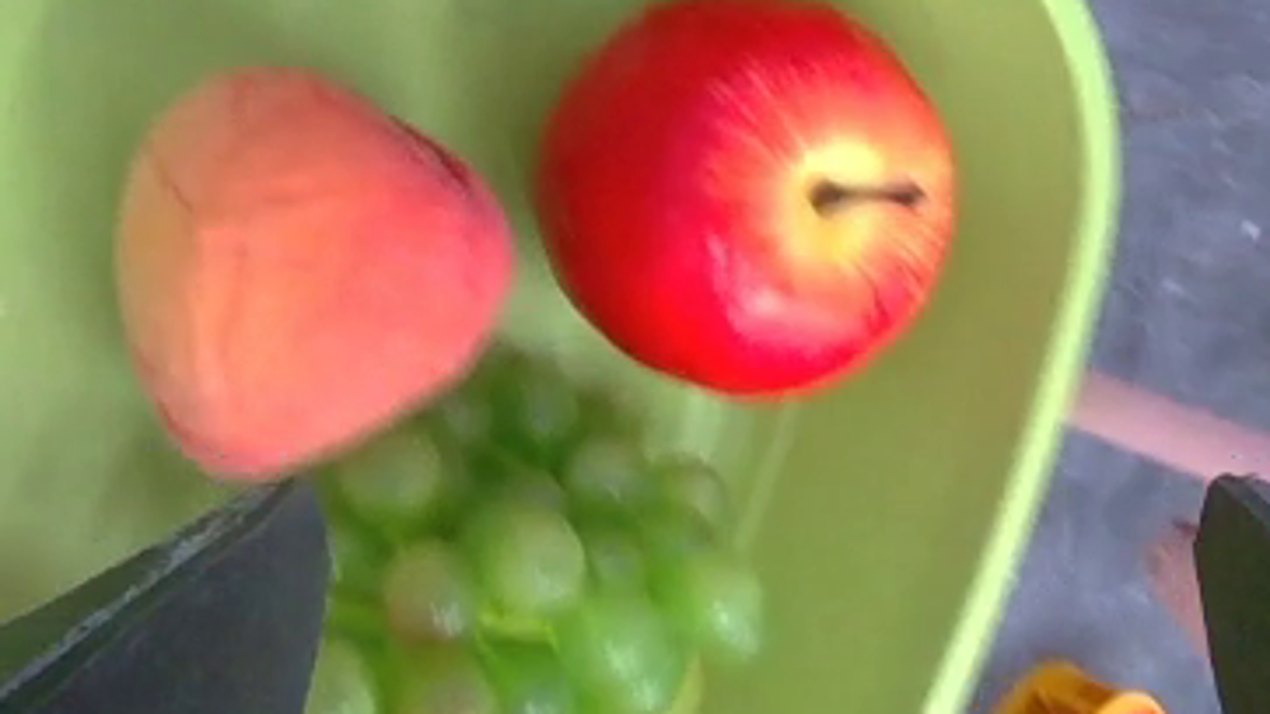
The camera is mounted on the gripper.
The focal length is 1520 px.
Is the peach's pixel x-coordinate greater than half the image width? no
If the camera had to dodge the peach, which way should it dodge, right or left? right
